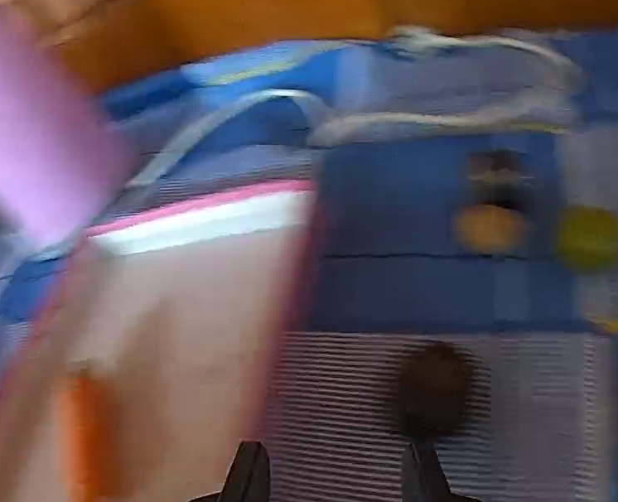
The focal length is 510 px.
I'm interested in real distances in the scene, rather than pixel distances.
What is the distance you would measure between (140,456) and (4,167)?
0.28 metres

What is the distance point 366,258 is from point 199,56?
35.7 cm

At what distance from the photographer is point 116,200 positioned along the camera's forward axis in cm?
43.2

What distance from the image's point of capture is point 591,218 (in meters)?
0.21

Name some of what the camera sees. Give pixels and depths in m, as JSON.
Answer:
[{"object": "dark round fruit", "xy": [435, 388], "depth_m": 0.184}]

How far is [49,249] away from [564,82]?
442mm

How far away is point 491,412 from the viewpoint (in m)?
0.19

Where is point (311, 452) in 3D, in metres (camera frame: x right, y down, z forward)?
(0.001, 0.084, 0.202)

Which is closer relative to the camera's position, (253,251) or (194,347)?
(194,347)

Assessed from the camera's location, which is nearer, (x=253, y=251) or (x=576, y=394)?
(x=576, y=394)

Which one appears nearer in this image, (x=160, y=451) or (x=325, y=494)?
(x=325, y=494)

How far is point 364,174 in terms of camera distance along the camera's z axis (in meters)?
0.32

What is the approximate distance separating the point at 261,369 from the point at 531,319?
123mm

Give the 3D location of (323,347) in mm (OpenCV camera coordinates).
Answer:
(7, 46, 243)

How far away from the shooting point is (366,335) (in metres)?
0.24

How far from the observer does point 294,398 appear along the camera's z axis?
226mm

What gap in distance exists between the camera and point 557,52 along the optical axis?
13.77 inches

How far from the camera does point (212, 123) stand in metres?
0.47
